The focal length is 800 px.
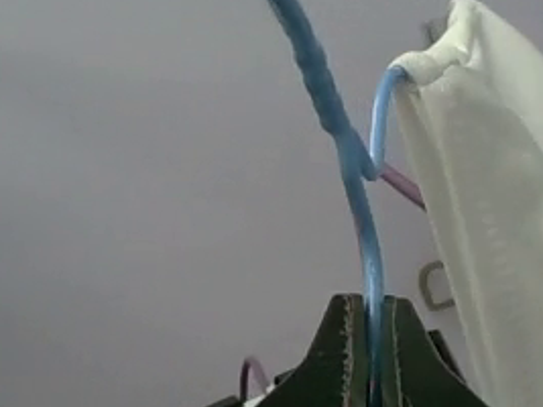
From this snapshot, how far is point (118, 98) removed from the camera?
0.992 meters

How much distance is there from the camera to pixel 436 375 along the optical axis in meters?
0.094

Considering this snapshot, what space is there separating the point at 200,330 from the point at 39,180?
10.35 inches

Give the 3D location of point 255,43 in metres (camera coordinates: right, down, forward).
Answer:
(-0.019, -0.206, 1.037)

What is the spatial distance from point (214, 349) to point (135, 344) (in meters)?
0.097

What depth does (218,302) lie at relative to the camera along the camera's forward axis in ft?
3.362

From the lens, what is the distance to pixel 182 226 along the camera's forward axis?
1012mm

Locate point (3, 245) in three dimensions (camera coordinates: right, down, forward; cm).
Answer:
(-30.2, 4.7, 95.6)

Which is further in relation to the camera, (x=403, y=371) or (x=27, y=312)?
(x=27, y=312)

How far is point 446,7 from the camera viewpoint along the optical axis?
1.140m

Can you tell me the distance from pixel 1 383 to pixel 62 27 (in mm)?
416

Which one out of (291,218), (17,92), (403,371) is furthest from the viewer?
(291,218)

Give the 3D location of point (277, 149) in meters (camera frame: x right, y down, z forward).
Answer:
(0.010, -0.070, 1.046)

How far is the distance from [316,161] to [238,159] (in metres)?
0.104

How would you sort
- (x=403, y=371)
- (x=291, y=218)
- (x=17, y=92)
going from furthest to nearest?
(x=291, y=218) > (x=17, y=92) > (x=403, y=371)

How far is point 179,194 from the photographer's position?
3.321 feet

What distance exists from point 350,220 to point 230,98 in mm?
226

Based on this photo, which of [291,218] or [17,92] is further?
[291,218]

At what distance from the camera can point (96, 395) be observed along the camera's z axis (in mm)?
985

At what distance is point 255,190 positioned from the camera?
1.037 m

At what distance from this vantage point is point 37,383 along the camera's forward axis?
0.967 m

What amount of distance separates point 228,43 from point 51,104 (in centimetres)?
22.6

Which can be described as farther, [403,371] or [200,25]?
[200,25]
